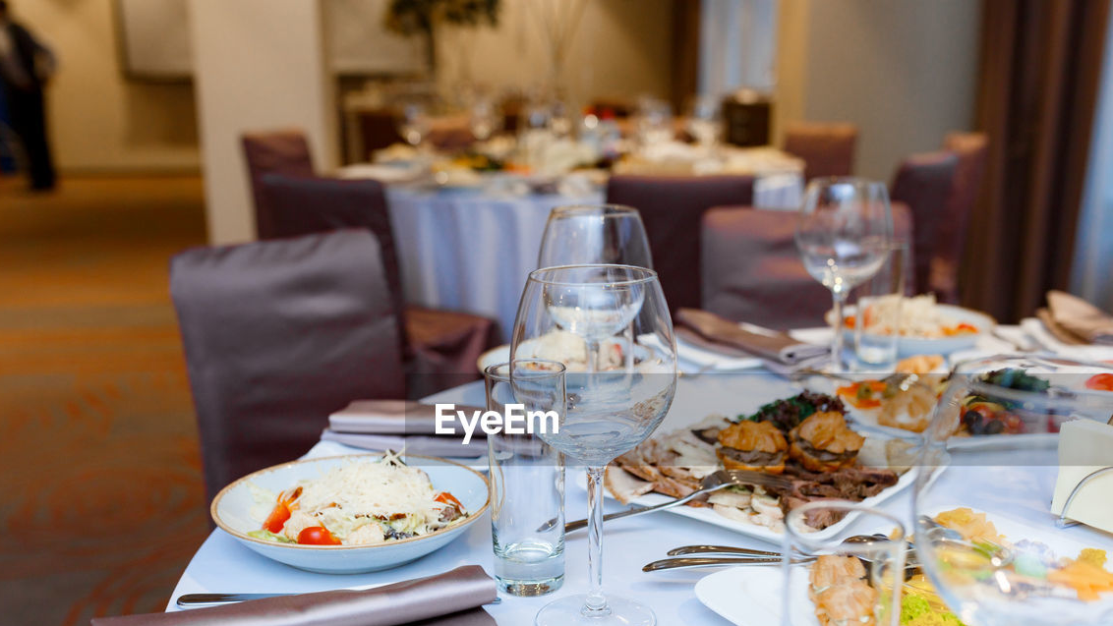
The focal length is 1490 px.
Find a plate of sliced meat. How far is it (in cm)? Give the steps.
Location: (765, 448)
Edge pixels: (607, 479), (908, 456)
Apparent size = sqrt((908 - 607)**2 + (479 - 456)**2) = 302 px
Real size ~ 21.4 cm
Depth = focal length * real size / apparent size = 1490 * 21.4 / 302 = 105.6 cm
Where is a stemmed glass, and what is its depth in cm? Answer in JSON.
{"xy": [1041, 523], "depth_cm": 72.2}
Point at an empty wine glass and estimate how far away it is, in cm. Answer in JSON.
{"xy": [598, 412], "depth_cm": 88.4}
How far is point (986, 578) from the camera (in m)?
0.66
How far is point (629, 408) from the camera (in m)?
0.89
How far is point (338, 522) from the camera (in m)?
0.95
